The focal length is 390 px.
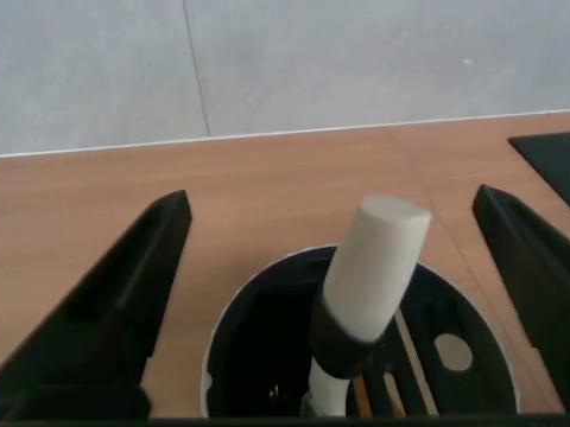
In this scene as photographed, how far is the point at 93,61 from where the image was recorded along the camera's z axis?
1.677ft

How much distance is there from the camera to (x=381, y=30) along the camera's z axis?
1.715 feet

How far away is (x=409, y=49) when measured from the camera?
54.5 centimetres

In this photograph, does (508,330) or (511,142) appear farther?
(511,142)

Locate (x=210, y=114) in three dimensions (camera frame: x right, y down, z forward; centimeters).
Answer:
(-11.1, -14.9, 58.5)

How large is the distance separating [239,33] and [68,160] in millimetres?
306

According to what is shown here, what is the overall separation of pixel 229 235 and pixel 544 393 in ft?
1.153

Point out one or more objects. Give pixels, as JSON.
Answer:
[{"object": "holder", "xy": [223, 344]}, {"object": "cream-handled utensil", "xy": [384, 256]}]

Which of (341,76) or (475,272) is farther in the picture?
(341,76)

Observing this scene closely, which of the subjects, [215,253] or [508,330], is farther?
[215,253]

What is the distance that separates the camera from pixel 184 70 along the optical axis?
53.4 cm

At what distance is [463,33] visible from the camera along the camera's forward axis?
0.537m

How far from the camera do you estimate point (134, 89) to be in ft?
1.786

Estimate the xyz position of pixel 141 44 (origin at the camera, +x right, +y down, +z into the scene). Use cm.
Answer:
(-18.5, -21.9, 50.4)

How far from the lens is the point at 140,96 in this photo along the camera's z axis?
55.2 centimetres

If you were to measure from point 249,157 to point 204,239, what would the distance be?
0.176m

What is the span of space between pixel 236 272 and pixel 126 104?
0.313m

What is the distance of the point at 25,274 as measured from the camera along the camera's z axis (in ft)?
1.363
